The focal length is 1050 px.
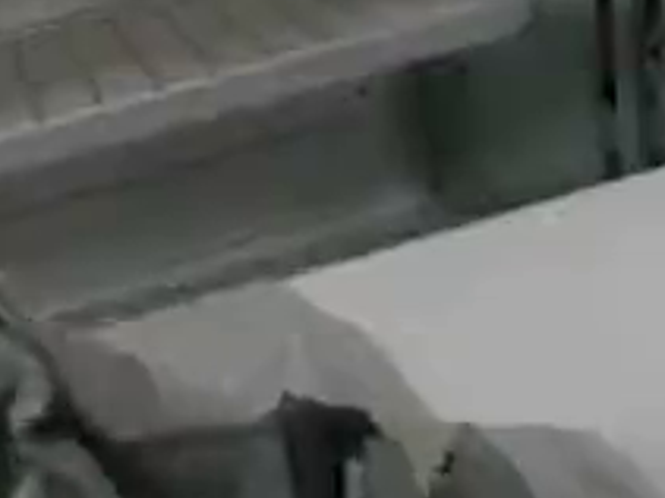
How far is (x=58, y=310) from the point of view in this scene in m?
1.384

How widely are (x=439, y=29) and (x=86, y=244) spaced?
1.866ft

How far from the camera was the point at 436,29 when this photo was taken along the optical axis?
3.427 ft

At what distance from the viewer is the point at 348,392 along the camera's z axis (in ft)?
1.291

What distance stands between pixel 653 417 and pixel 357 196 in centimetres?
111.0

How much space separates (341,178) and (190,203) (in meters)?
0.210

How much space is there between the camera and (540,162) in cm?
117.3

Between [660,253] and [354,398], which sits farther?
[660,253]

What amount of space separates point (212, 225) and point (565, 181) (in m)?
0.483

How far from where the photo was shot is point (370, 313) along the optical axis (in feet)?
1.463

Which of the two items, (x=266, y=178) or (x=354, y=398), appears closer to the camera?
(x=354, y=398)

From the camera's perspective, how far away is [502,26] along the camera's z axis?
3.519 ft

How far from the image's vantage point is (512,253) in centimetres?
47.5

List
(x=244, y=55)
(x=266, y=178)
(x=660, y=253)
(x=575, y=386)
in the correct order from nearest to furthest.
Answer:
(x=575, y=386)
(x=660, y=253)
(x=244, y=55)
(x=266, y=178)

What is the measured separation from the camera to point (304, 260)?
1465mm

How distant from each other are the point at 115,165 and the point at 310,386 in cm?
98.2

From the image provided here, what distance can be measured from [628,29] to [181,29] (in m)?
0.456

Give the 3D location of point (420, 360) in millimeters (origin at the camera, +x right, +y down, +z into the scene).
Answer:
(31, 42, 410)

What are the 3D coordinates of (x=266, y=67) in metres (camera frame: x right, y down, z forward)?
(-0.065, -0.172, 0.995)

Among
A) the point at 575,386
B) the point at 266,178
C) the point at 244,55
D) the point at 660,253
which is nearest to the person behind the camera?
the point at 575,386

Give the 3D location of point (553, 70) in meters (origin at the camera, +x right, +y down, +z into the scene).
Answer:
(0.213, -0.178, 1.096)

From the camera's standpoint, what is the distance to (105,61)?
1.089 m
